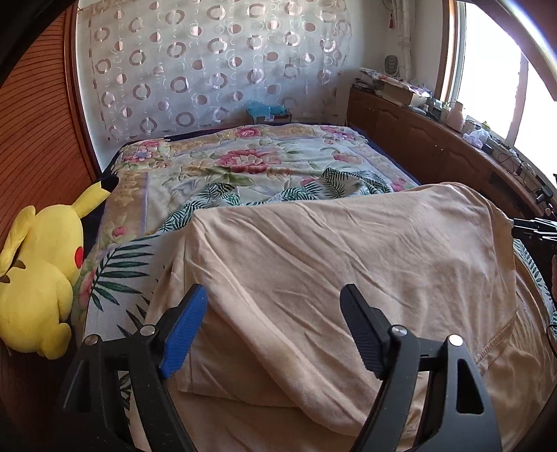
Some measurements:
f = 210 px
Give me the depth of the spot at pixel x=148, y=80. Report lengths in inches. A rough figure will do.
46 in
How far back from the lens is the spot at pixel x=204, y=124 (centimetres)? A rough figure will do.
161 cm
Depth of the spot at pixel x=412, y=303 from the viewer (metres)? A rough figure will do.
0.14 m
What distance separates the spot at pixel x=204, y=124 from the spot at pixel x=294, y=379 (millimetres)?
1909 mm
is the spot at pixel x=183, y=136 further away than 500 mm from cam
yes
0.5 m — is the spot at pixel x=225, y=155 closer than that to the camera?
no
